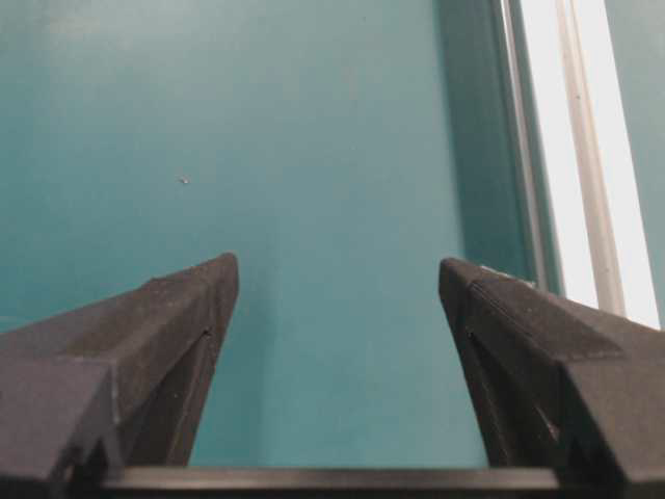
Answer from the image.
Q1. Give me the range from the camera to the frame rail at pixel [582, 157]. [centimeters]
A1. 21.3 cm

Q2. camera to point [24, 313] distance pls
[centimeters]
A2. 22.7 cm

